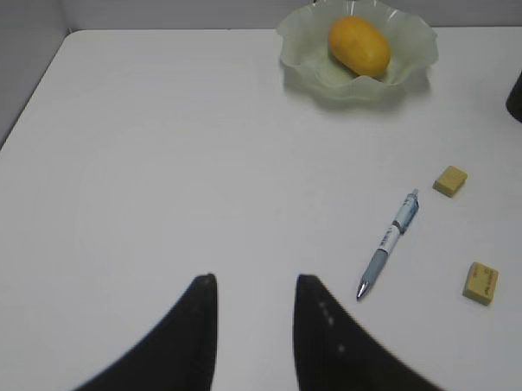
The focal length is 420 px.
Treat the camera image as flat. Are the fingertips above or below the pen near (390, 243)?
In the camera image, the fingertips are below the pen near (390, 243).
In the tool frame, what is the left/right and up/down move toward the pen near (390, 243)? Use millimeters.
The alignment correction needed for the pen near (390, 243) in the gripper's frame is 134 millimeters right and 120 millimeters down.
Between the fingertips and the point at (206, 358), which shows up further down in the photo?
The point at (206, 358) is further down in the photo.
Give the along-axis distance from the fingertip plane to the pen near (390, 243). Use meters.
In the pointing direction, the distance still to close between the jaws and the pen near (390, 243) is 0.26 meters.
